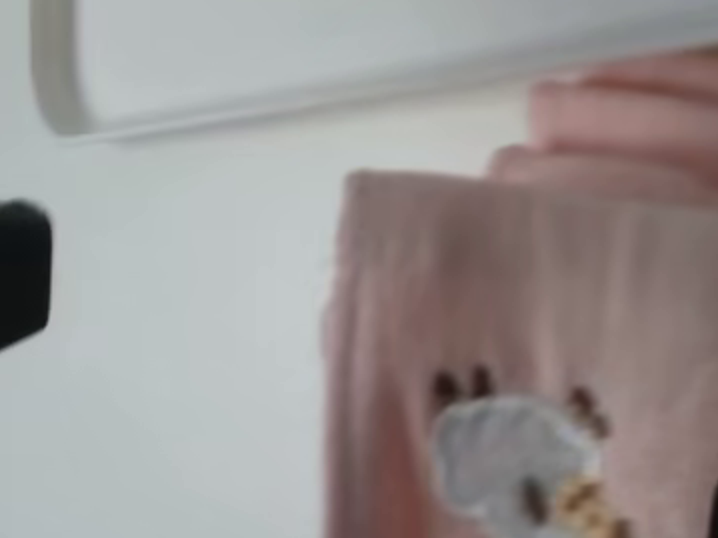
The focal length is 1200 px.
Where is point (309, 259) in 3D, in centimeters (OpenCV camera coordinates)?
(-1.2, -0.2, 28.9)

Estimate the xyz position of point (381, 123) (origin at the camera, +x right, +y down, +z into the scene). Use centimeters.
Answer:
(0.5, -3.2, 26.3)

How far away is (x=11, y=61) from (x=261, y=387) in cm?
21.3

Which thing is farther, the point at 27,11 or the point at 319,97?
the point at 27,11

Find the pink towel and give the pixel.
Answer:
[661,359]

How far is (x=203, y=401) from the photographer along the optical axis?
0.337 metres

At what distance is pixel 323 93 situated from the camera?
282mm

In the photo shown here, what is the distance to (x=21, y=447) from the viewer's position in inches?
18.27

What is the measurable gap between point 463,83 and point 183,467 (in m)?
0.161

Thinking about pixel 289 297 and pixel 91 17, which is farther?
pixel 91 17

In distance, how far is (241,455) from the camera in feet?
1.054

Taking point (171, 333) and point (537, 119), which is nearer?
point (537, 119)

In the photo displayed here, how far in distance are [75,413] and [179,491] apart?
3.20 inches

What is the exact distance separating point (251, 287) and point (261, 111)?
46mm

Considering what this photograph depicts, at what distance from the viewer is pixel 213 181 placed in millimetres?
327

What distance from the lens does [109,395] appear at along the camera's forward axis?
1.289ft

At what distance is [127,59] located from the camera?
1.202 ft

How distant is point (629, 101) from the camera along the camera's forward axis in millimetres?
204
